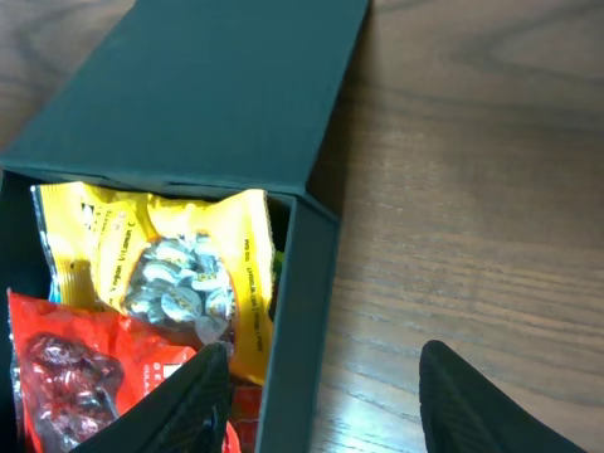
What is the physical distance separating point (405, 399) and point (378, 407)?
1.7 cm

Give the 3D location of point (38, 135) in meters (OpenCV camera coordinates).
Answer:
(-0.164, -0.057, 0.259)

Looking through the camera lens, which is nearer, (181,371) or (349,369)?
(181,371)

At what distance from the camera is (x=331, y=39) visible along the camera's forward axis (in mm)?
261

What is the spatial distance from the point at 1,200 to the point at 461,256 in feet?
0.925

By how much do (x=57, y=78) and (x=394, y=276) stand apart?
334 mm

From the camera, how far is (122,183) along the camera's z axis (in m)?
0.239

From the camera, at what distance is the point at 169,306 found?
226 millimetres

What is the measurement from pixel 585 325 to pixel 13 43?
0.508 m

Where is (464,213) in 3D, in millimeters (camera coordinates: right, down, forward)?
(99, -8, 243)

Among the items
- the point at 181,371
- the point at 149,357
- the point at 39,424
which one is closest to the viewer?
the point at 181,371

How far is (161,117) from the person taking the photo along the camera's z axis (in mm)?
247

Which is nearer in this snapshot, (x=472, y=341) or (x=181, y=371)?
(x=181, y=371)

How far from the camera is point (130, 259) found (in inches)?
9.32

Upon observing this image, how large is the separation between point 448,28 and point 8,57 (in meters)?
0.389

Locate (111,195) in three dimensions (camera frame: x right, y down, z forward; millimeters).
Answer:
(-116, -19, 253)

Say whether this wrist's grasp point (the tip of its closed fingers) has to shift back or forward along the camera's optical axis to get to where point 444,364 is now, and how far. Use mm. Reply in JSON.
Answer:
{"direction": "back", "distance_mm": 17}

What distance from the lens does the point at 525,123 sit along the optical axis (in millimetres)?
239

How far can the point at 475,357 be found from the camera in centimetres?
23.0

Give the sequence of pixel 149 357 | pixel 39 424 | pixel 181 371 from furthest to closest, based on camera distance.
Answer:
pixel 39 424 → pixel 149 357 → pixel 181 371

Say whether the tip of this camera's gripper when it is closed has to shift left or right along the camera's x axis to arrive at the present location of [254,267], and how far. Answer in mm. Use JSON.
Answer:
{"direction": "left", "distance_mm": 27}

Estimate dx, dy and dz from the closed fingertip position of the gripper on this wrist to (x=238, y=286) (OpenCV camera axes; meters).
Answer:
(-0.035, -0.005, 0.110)

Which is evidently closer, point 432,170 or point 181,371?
point 181,371

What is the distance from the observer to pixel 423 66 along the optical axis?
263 millimetres

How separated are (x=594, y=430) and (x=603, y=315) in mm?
61

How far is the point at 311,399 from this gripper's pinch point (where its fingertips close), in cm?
16.9

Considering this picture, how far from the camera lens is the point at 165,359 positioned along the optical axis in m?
0.196
